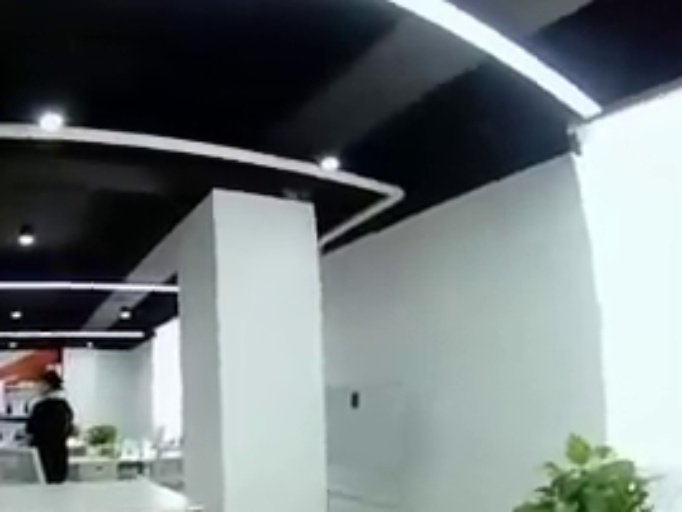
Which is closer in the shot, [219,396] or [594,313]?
[594,313]

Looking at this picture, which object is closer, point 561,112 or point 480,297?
point 561,112

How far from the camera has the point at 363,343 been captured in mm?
4023

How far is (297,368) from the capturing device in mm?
3145

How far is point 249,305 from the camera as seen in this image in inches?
120.75

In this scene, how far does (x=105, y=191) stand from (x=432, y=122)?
2192 mm

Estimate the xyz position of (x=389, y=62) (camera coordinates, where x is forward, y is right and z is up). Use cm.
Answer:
(257.2, 28.3, 97.8)

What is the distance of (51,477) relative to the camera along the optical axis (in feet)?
11.025

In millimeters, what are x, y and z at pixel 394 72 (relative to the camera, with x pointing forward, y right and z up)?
(2646, 311, 950)

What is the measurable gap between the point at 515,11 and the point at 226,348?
7.546 ft

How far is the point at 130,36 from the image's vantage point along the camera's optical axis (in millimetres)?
2161

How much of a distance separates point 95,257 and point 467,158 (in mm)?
3270

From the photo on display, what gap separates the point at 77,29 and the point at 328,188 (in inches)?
81.73

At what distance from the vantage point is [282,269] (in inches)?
128.66

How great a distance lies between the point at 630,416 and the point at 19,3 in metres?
3.301

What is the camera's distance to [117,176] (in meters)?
3.308

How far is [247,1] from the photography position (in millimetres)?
2104

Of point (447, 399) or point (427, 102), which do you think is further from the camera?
point (447, 399)

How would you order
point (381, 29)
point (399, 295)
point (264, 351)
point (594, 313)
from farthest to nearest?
point (399, 295), point (264, 351), point (594, 313), point (381, 29)

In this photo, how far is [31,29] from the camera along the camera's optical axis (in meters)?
1.934

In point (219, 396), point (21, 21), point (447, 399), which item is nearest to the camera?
point (21, 21)

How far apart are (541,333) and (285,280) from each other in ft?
5.057

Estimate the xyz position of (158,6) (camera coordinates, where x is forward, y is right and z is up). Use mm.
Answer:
(2032, -671, 1111)
